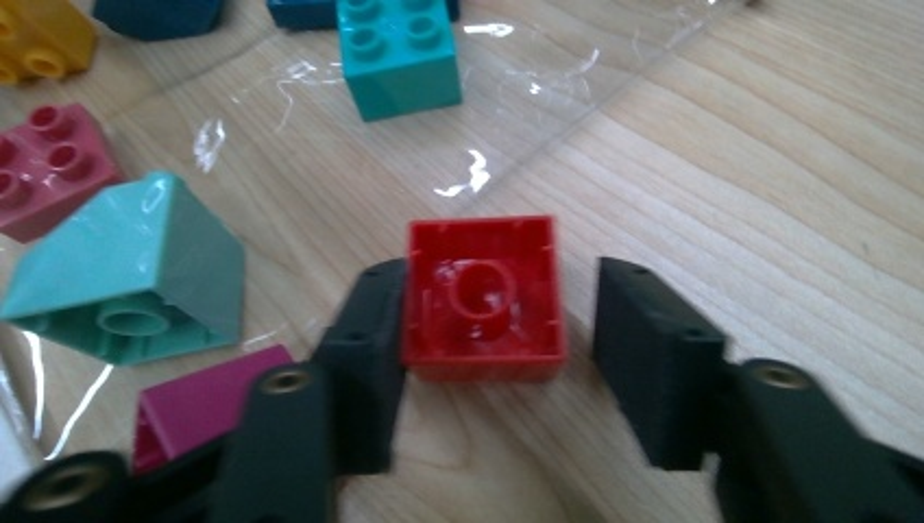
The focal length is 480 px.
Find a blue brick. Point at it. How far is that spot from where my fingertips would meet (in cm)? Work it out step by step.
Where the fingertips would meet: at (498, 289), depth ≈ 11.2 cm
Blue brick: at (395, 31), depth ≈ 13.2 cm
Forward = object depth - fingertip depth = 13.2 - 11.2 = 2.0 cm
Right of the fingertips ≈ -2.7 cm
Down from the fingertips ≈ -7.1 cm
Total distance = √(forward² + right² + down²) = √(2.0² + (-2.7)² + (-7.1)²) = 7.9 cm
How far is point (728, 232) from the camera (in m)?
0.120
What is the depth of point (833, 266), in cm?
11.4
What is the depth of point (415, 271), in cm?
9.0
